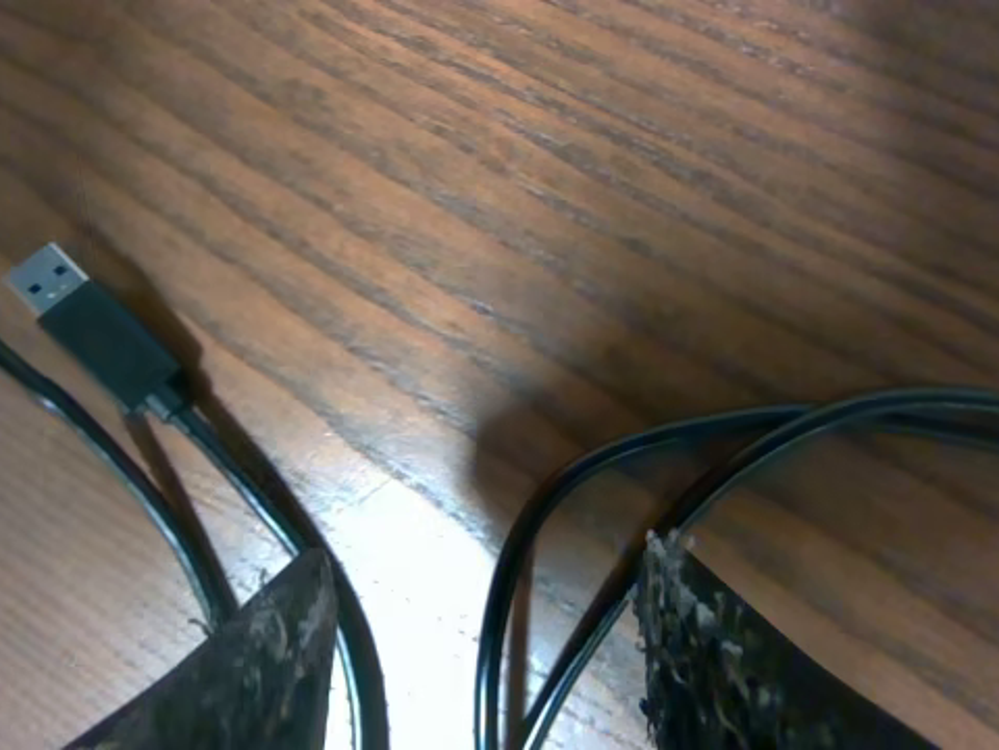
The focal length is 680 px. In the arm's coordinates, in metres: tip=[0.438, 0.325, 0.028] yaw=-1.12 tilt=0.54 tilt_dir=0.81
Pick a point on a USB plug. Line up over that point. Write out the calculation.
USB plug: pixel (90, 323)
Going straight down, the gripper lands at: (505, 571)
Gap right in the picture ~ -0.082 m
Gap up in the picture ~ 0.046 m
Picture right, in the arm's axes = (cos(yaw), sin(yaw)) = (cos(-1.12), sin(-1.12)) = (0.436, -0.900)
Picture up, in the arm's axes = (-sin(yaw), cos(yaw)) = (0.900, 0.436)
Move = gap right * picture right + gap up * picture up = -0.082 * (0.436, -0.900) + 0.046 * (0.900, 0.436) = (0.006, 0.094) m
New position = tip + move = (0.438, 0.325) + (0.006, 0.094) = (0.444, 0.419) m
Distance to move = sqrt(0.006**2 + 0.094**2) = 0.094 m
Already lined up (within 0.02 m)? 0.094 >= 0.02, so no
